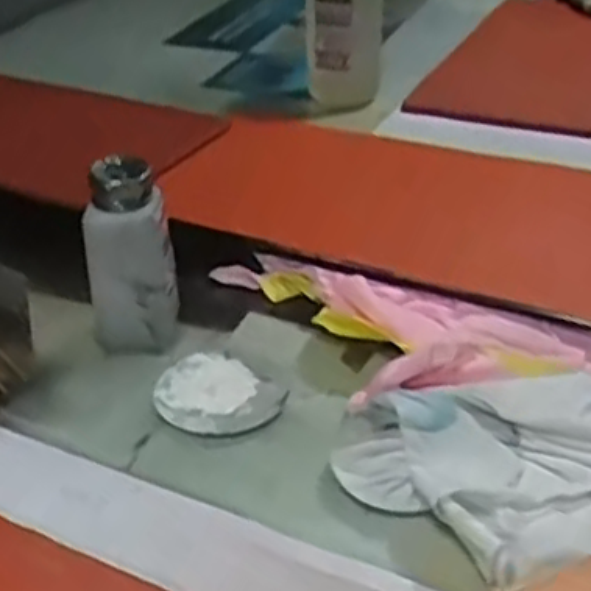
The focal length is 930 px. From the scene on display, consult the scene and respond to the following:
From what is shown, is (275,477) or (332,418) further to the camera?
(332,418)

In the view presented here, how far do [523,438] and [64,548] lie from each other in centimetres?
25.2

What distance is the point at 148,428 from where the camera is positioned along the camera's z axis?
589mm

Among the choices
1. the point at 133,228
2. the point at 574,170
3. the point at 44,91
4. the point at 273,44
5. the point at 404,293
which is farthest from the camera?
the point at 273,44

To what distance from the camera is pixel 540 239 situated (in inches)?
36.27

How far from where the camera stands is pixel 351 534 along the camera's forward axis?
51.6cm

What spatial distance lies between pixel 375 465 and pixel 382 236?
1.644ft

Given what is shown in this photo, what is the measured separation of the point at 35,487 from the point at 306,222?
1.752 ft

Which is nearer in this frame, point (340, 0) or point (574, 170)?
point (574, 170)

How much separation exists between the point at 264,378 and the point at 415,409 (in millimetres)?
131

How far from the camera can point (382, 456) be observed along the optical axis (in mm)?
519

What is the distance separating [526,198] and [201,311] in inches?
13.82

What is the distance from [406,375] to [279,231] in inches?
19.30

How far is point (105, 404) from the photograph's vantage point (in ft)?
2.023

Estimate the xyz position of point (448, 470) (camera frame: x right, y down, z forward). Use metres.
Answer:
(0.082, 0.094, 0.502)

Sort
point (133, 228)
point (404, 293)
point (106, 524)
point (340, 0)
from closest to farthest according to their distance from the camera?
point (106, 524) → point (133, 228) → point (404, 293) → point (340, 0)

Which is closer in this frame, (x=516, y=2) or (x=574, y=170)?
(x=574, y=170)

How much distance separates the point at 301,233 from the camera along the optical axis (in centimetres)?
101.8

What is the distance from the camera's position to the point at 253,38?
1288mm

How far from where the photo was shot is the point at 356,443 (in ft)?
1.742

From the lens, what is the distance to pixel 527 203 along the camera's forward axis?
882mm

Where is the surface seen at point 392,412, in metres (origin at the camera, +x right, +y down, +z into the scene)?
(0.054, 0.065, 0.522)

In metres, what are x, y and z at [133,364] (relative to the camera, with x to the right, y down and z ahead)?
(-0.112, 0.047, 0.639)
